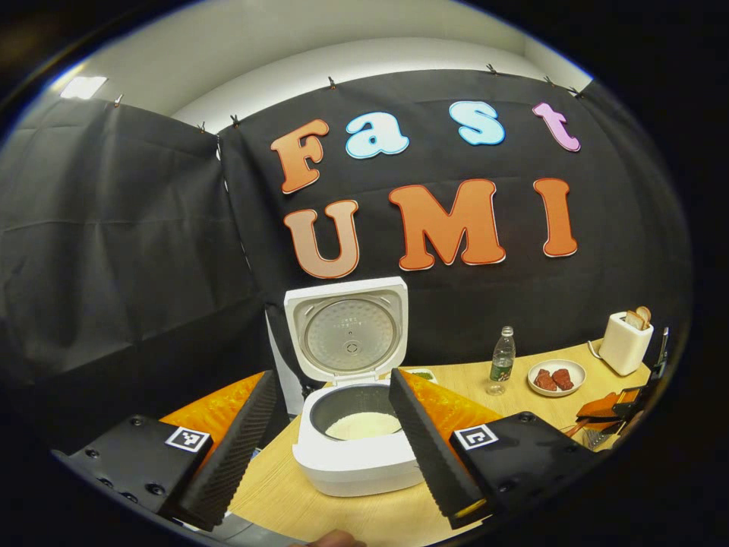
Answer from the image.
Which of these is closer to the viewer: point (314, 195) or point (176, 270)?
=> point (176, 270)
Measure the straight-line distance from point (314, 169) to point (142, 368). Give it in cm. Number only.
=> 95.8
Hey, which is nearer the camera, point (425, 431) or point (142, 368)?
=> point (425, 431)
Let me check the distance from point (172, 189) to point (425, 431). Give it in cm. Number only.
=> 100.3
what's the real distance point (314, 195) to point (231, 315)
Give it in cm. Number only.
=> 61.3
Distance of point (314, 169) from the lens? Give it in cm. Number only.
=> 84.4
How far from the camera would you say point (231, 315) is? Give it in cm. Number only.
=> 80.4
